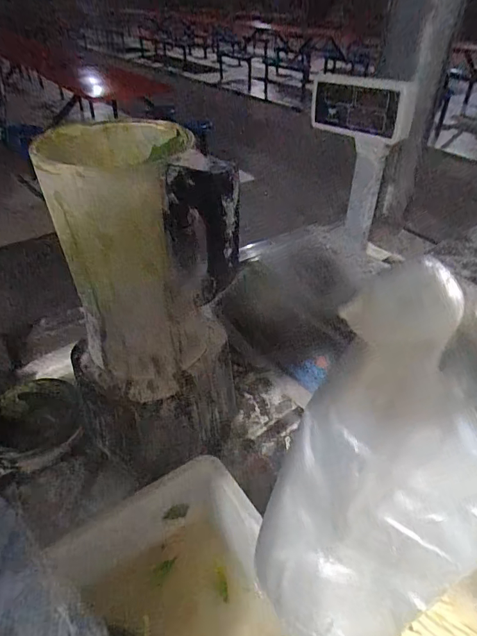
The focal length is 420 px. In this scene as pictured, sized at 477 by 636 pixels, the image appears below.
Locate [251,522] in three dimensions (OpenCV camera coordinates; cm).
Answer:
(1.4, 23.0, 46.8)

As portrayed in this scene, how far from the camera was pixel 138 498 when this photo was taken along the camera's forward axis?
472 millimetres

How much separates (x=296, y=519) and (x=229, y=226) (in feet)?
0.79

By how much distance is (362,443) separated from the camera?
0.25m

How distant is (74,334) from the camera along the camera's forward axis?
749 mm

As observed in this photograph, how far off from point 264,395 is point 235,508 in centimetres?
25.8

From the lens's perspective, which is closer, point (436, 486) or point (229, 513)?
point (436, 486)

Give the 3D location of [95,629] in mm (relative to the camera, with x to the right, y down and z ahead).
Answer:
(-109, 238, 318)

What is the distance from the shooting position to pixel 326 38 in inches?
91.03

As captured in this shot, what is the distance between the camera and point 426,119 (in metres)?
0.93

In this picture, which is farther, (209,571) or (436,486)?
(209,571)

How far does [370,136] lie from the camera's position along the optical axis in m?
0.74

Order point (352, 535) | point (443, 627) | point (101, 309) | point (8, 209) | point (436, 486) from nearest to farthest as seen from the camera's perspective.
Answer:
point (436, 486) → point (352, 535) → point (443, 627) → point (101, 309) → point (8, 209)

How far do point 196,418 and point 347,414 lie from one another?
318 millimetres

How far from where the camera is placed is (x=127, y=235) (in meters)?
0.41

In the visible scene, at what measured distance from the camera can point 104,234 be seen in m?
0.41

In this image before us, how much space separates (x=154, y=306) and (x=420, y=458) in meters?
0.31

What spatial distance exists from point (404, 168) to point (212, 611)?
0.98 meters

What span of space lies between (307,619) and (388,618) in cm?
6.3

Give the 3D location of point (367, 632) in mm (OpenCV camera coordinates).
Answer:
(93, 226, 299)

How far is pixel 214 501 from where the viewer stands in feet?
1.59

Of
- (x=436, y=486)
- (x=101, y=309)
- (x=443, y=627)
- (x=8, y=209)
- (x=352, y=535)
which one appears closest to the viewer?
(x=436, y=486)
